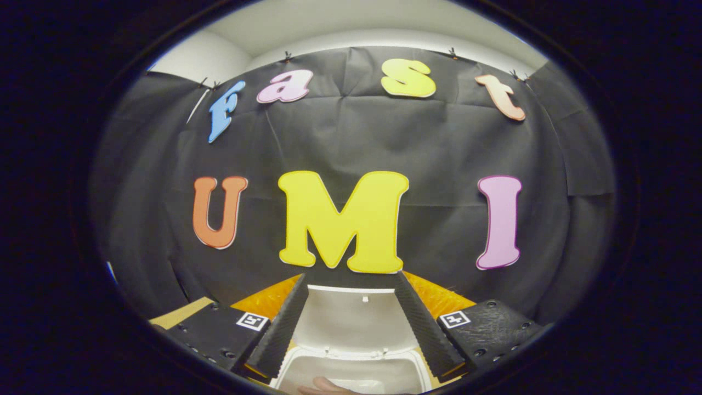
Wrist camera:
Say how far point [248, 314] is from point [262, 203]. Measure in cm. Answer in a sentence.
They're about 47.0 cm apart.
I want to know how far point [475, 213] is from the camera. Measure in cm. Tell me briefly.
About 38.4 cm from the camera.
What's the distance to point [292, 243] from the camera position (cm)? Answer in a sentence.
That's 45.8 cm.
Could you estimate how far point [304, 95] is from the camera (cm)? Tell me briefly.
Maybe 48.7 cm.
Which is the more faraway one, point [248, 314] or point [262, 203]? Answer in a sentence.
I'd go with point [262, 203].
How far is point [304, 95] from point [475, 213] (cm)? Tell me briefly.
Best guess: 69.0 cm.
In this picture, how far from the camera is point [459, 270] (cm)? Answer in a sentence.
It's about 38.1 cm away.
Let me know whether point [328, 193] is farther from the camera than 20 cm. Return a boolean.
True
